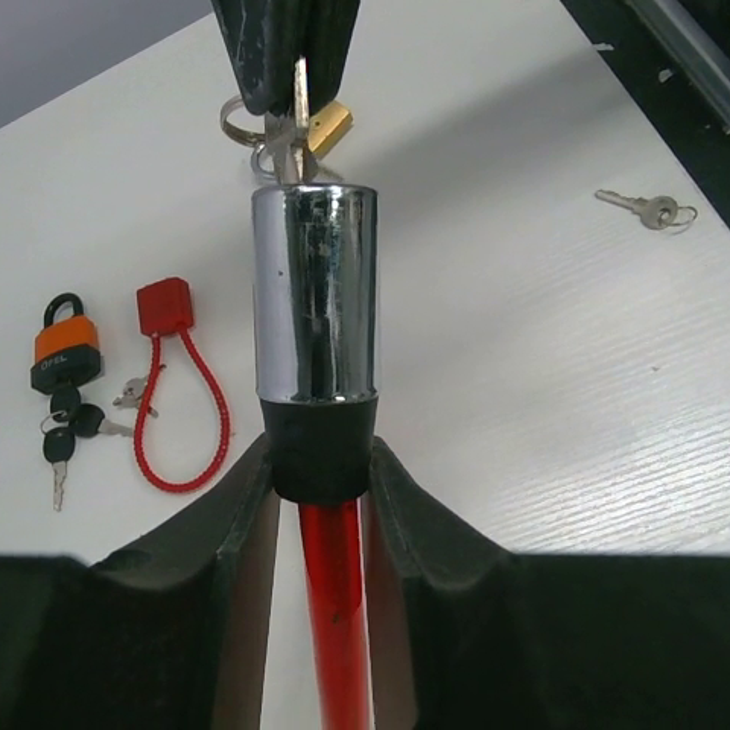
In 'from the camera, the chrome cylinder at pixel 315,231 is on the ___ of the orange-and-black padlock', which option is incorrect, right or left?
left
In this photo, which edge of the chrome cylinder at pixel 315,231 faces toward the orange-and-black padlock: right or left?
left
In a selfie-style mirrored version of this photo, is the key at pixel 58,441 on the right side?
yes
